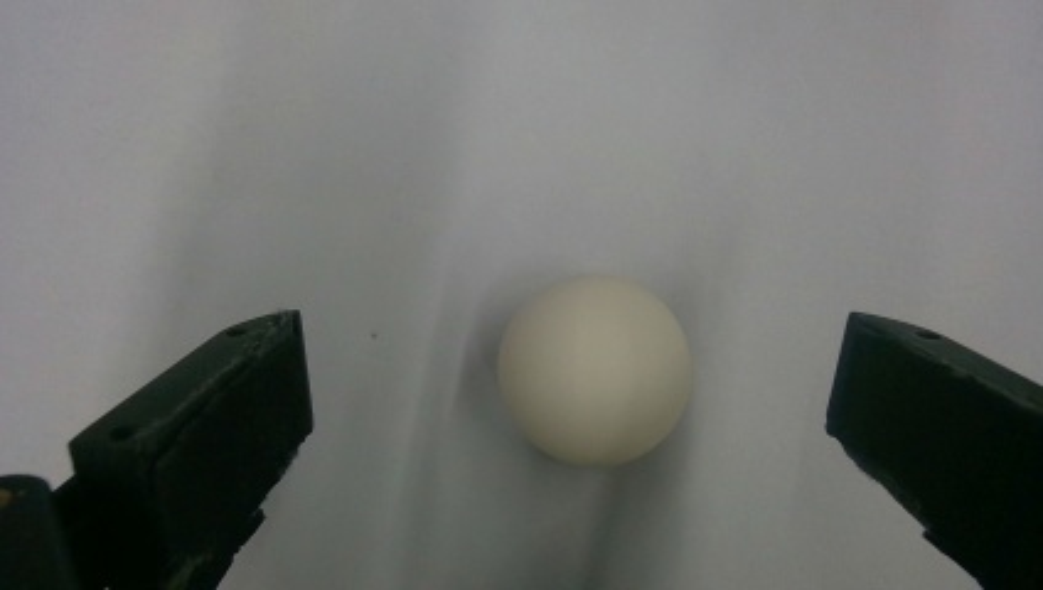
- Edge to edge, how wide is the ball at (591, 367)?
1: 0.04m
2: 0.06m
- 1
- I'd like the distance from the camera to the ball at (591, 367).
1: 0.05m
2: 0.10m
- 2
